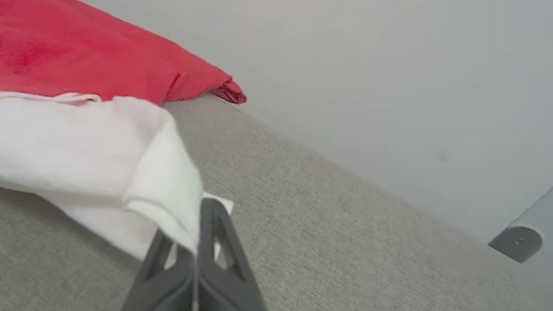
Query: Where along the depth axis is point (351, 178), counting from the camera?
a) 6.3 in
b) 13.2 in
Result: b
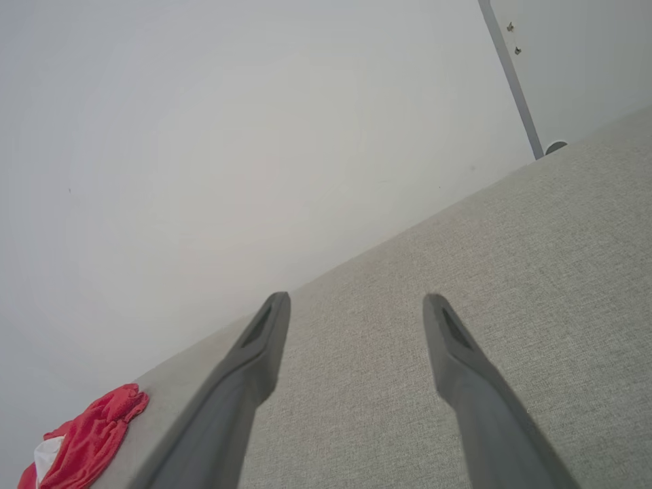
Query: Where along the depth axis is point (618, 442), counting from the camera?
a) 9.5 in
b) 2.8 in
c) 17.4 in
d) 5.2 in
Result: d
